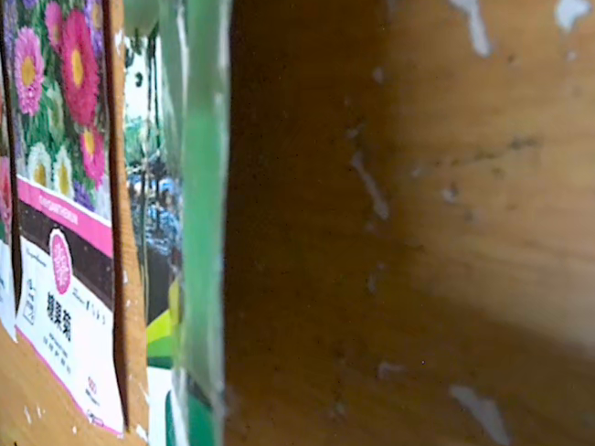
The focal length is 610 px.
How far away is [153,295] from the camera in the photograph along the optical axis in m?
0.161

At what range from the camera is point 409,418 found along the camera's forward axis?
0.102m

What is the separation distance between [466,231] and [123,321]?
12.7 cm

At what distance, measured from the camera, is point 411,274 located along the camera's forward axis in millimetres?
98

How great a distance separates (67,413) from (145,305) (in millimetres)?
112

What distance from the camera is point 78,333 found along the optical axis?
21.4 cm

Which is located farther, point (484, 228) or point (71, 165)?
point (71, 165)

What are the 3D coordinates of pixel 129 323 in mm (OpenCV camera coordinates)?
(-52, 29, 183)

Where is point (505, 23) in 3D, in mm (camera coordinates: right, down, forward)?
(25, -23, 81)

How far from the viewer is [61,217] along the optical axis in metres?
0.221

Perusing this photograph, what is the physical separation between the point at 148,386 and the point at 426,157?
118 millimetres

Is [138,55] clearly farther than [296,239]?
Yes

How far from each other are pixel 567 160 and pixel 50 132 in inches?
7.53

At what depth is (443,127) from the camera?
0.090 meters

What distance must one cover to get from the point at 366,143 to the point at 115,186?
0.103m

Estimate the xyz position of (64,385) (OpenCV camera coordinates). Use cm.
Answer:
(-9.1, 5.9, 22.8)

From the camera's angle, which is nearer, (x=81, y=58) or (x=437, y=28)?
(x=437, y=28)

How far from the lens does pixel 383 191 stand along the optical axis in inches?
3.92

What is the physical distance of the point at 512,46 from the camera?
0.081 meters

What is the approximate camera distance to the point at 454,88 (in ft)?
0.289

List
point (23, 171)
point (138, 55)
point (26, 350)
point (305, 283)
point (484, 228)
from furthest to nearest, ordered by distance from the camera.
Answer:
point (26, 350), point (23, 171), point (138, 55), point (305, 283), point (484, 228)

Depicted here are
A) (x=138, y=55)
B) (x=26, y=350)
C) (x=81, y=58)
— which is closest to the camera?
(x=138, y=55)

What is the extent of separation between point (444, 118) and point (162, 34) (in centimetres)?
7.3
